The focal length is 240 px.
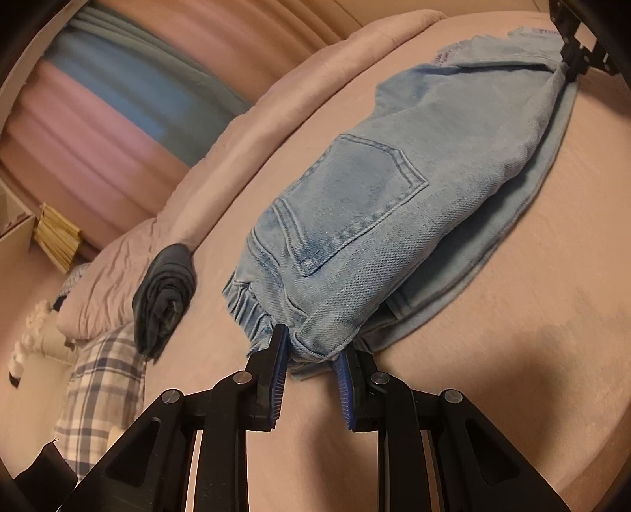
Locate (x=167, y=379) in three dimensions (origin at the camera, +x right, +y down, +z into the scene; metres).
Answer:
(-0.207, 0.158, 0.270)

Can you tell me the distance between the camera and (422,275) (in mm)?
114

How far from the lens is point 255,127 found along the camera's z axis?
44.2 centimetres

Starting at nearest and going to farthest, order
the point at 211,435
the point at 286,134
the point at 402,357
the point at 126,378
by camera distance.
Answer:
the point at 211,435, the point at 402,357, the point at 126,378, the point at 286,134

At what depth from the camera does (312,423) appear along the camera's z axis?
11.1 cm

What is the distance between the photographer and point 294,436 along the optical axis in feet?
0.369

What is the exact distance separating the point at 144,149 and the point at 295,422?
49.77 inches

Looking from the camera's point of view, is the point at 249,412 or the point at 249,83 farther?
the point at 249,83

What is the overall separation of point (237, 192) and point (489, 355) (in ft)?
1.571

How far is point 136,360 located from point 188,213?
32.0 cm

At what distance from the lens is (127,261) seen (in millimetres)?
641

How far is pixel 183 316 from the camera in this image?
1.073 ft

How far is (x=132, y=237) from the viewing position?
76.0cm

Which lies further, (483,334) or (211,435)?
(483,334)

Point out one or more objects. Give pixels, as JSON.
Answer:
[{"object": "curtain", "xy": [99, 118]}, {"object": "bed", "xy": [513, 374]}]

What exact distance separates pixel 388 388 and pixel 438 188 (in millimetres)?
88

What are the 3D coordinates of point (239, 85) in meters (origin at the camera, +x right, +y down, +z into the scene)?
(-0.356, -0.851, 0.877)

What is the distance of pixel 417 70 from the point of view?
190mm
